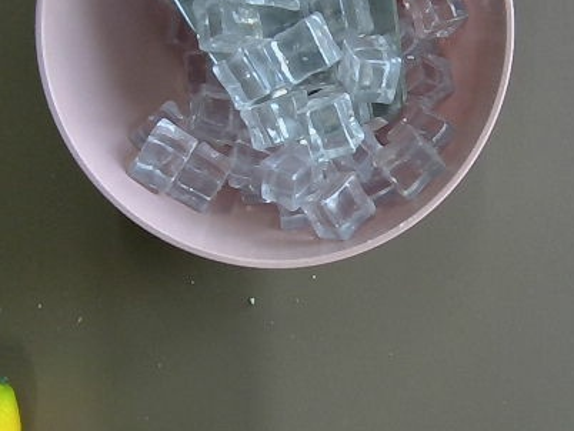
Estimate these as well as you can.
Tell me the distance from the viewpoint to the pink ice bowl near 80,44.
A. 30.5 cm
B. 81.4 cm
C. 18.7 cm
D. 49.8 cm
A
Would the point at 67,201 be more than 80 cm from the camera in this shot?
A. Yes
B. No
B
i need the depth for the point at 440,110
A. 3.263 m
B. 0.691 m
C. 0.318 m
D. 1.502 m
C
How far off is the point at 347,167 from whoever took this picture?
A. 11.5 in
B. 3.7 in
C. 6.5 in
A
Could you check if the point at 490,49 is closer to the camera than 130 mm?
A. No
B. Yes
A
